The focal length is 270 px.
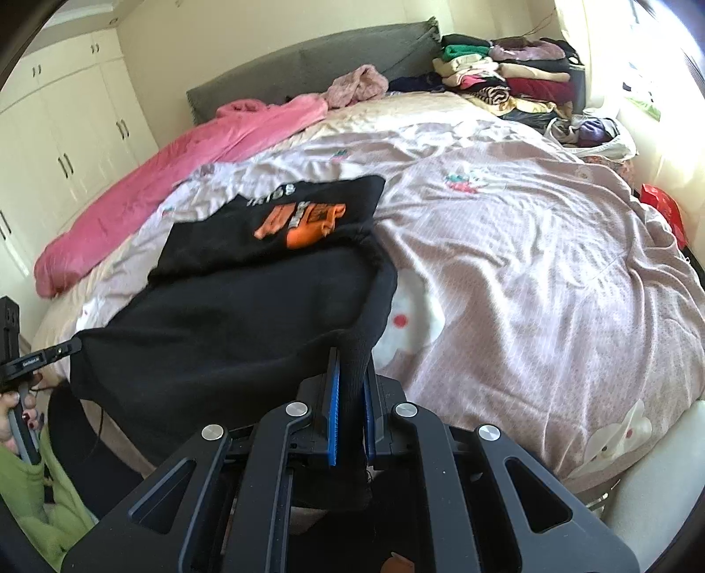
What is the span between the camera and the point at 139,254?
49.1 centimetres

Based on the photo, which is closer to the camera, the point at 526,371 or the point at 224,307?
the point at 526,371

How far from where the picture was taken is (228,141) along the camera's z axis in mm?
890

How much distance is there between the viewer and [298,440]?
0.068 m

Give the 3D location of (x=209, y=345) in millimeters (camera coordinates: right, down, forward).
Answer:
(-138, 55, 234)

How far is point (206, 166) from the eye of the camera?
808 mm

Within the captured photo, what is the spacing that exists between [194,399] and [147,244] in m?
0.550

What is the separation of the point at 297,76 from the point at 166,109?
1.512 metres

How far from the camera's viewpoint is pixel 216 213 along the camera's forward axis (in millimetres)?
462

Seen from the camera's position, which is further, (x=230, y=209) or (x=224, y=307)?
(x=230, y=209)

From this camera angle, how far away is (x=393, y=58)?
56.08 inches

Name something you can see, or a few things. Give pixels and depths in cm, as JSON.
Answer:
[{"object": "pale pink quilt", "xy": [528, 265], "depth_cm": 22.0}, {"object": "grey headboard", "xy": [309, 61], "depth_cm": 151.0}]

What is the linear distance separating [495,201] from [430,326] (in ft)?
0.697

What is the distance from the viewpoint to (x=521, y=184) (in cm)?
31.7

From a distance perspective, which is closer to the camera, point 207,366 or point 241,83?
point 207,366

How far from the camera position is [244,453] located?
0.063 meters

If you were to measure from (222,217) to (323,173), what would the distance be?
0.215 meters

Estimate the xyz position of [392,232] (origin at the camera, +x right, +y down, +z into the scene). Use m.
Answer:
(0.044, -0.060, 0.281)
